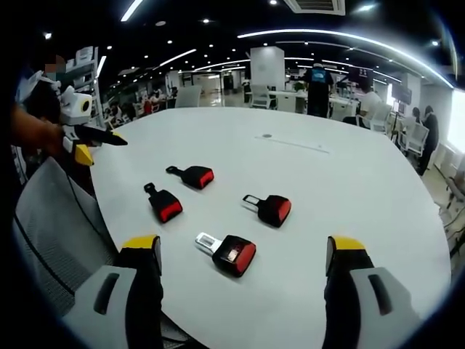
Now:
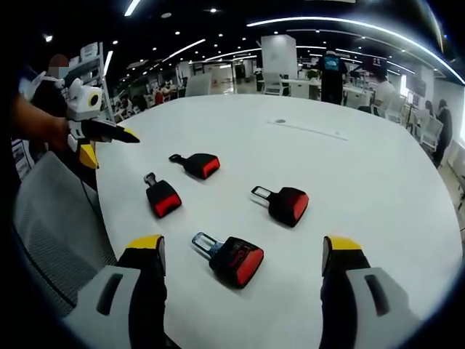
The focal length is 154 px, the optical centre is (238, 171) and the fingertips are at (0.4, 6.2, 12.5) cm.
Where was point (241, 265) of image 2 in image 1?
[239, 256]
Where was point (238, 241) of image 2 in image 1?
[235, 238]
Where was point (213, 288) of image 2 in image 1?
[216, 278]
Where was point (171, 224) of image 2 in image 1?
[174, 228]
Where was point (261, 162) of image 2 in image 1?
[249, 174]
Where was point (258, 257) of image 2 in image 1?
[251, 251]
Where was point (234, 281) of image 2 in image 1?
[233, 271]
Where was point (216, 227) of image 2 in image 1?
[214, 229]
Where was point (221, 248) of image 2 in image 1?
[221, 244]
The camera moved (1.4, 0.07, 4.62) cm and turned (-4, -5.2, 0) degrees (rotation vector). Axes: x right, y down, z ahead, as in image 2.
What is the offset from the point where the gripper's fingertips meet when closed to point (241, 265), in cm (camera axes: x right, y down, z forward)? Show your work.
In image 1: (239, 256)
Lens distortion: significant, but it mostly cancels in the depth
Without the rotation = (239, 256) rotated by (4, 5.2, 0) degrees = (253, 243)
Shift in y = 243 − 265 = -22 px
Pixels from centre = 243 − 171 = 72 px
Depth = (focal length × move down − pixels from centre × move ahead) / shift = (154 × 0.07 − 72 × 4.62) / (-22) = (10.78 − 332.64) / (-22) = -321.86 / (-22) = 14.6 cm
Right of the camera ≈ 0.4 cm
Down from the camera ≈ 10.3 cm
Offset = (right, down, depth) − fingertips = (0.4, 10.3, 14.6) − (0.4, 6.2, 12.5) = (0.0, 4.1, 2.1) cm
Is that point where the fingertips would close? no
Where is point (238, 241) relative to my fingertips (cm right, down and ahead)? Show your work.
In image 1: (235, 238)
Lens distortion: small
Without the rotation = (235, 238) rotated by (4, 5.2, 0) degrees = (249, 226)
Shift in y = 226 − 241 = -15 px
Pixels from centre = 226 − 171 = 55 px
Depth = (focal length × move down − pixels from centre × move ahead) / shift = (154 × 0.07 − 55 × 4.62) / (-15) = (10.78 − 254.1) / (-15) = -243.32 / (-15) = 16.2 cm
Right of the camera ≈ 0.1 cm
Down from the camera ≈ 7.9 cm
Offset = (right, down, depth) − fingertips = (0.1, 7.9, 16.2) − (0.4, 6.2, 12.5) = (-0.3, 1.7, 3.7) cm
Is that point where the fingertips would close? no
